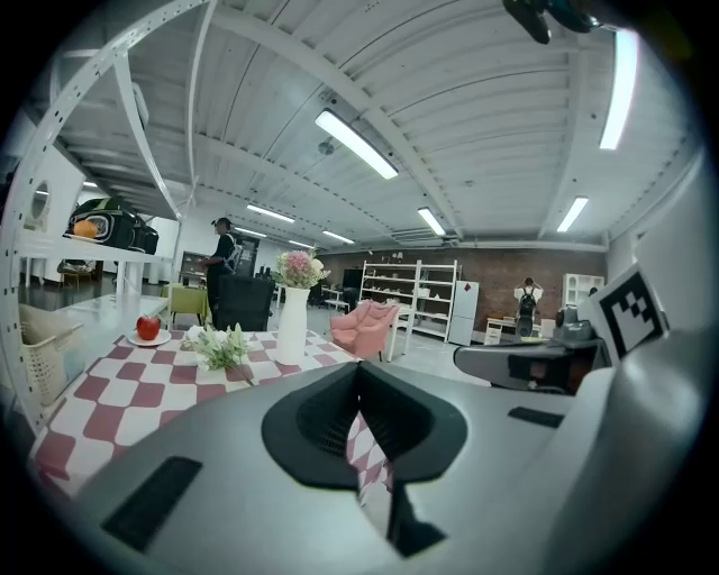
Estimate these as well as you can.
| range to the person at pixel [226, 253] | 2.15 m |
| range to pixel [201, 299] | 1.85 m |
| depth at pixel [317, 207] | 4.03 m |
| distance from pixel [320, 221] to the person at pixel [226, 253] | 3.31 m |
| additional distance pixel [469, 275] beyond pixel [228, 359] | 3.70 m |
